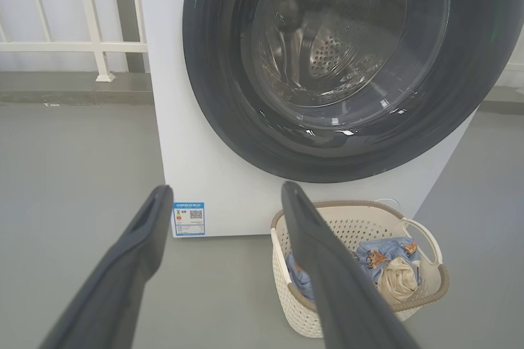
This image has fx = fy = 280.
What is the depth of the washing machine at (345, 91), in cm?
43.9
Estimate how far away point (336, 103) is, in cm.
51.3
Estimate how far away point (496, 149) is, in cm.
105.6
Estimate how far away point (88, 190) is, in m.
0.749
